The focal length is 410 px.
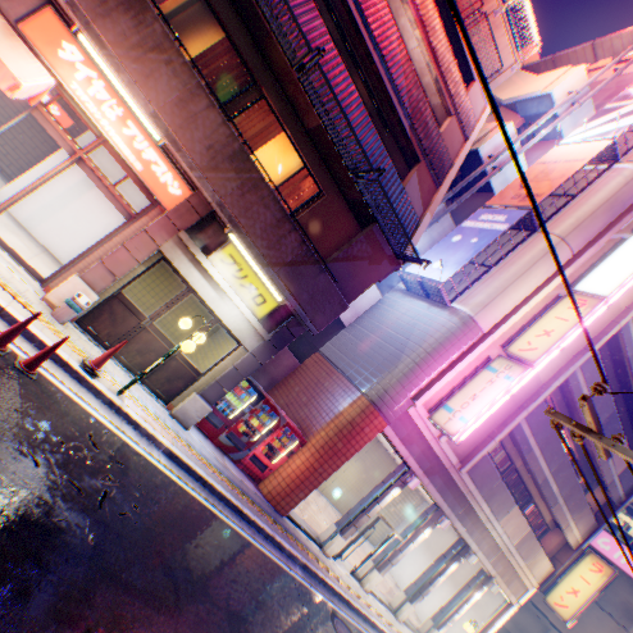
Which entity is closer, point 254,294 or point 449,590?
point 254,294

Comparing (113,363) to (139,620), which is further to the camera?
(113,363)

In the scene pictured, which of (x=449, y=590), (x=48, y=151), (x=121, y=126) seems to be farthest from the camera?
(x=449, y=590)

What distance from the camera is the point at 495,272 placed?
14.8 metres

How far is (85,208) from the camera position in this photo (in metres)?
12.0

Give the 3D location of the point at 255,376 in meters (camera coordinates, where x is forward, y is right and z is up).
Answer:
(16.84, -2.46, -2.47)

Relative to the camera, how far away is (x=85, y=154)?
9.36 metres

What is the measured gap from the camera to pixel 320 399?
48.3 ft

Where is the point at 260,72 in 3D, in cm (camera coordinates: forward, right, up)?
(992, -129, 574)

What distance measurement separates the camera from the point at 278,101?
10220 mm

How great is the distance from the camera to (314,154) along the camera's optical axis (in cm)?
1085

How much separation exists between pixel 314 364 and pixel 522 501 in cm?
1309

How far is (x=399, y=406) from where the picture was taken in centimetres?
1345

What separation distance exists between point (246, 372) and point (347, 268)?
3.95 metres

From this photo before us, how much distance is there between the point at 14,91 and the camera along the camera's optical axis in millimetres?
7718

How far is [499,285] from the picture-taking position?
1423 cm

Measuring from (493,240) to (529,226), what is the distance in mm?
2060

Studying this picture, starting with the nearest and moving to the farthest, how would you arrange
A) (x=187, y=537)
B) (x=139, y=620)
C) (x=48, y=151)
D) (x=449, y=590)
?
(x=139, y=620)
(x=187, y=537)
(x=48, y=151)
(x=449, y=590)

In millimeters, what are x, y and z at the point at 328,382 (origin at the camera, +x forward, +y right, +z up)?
(15255, 484, -2491)

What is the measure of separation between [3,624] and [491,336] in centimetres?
1346

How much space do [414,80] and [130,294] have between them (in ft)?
36.1

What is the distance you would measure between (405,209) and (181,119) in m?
6.19

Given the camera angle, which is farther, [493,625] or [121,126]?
[493,625]
